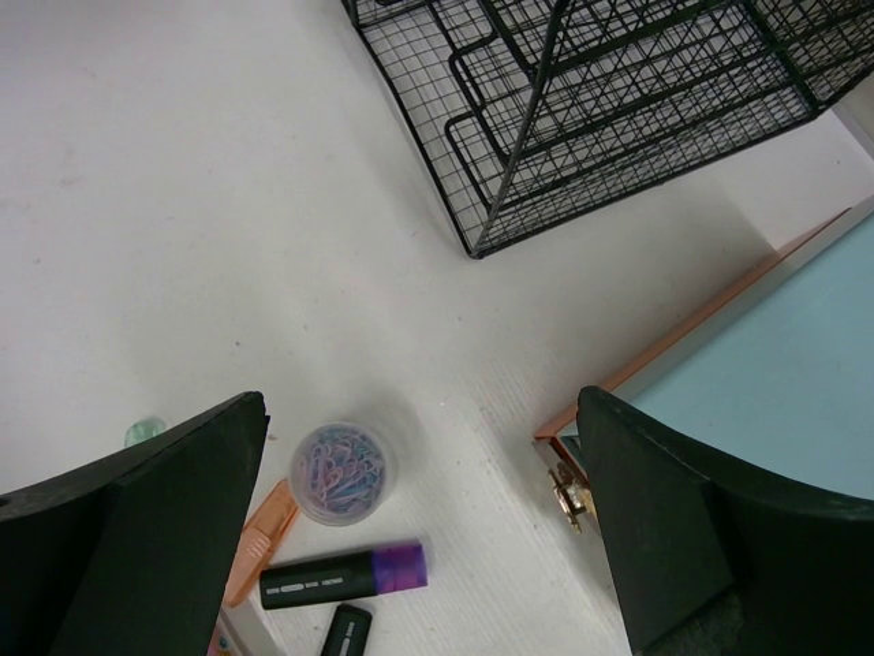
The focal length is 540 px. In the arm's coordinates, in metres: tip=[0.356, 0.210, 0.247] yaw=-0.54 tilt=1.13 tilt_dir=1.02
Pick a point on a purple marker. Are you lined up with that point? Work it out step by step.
Purple marker: at (384, 570)
Spot straight below the gripper: (424, 444)
Offset right in the image ≈ -0.025 m
Offset up in the image ≈ -0.078 m
Image right, in the arm's axes = (cos(yaw), sin(yaw)) = (cos(-0.54), sin(-0.54)) = (0.858, -0.514)
Image up, in the arm's axes = (-sin(yaw), cos(yaw)) = (0.514, 0.858)
Move = offset right × image right + offset up × image up = -0.025 × (0.858, -0.514) + (-0.078) × (0.514, 0.858) = (-0.062, -0.054) m
New position = tip + move = (0.356, 0.210) + (-0.062, -0.054) = (0.294, 0.156) m
Length of the move = √((-0.062)² + (-0.054)²) = 0.082 m
Lined up (within 0.02 m)? 0.082 ≥ 0.02, so no
